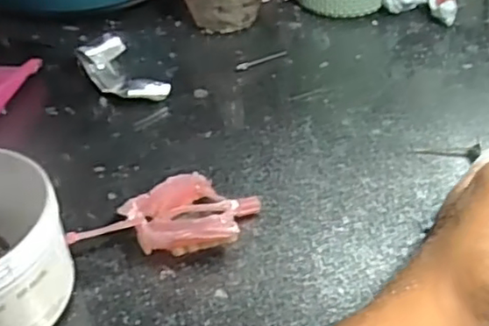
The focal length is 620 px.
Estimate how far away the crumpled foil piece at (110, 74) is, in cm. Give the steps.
Edge pixels: (94, 39), (160, 101)
Physical size ≈ 6.6 cm
Size in pixels = √((160 − 94)² + (101 − 39)²) = 91 px
Distance = focal length × physical size ÷ size in pixels = 620 × 6.6 ÷ 91 = 45.0 cm
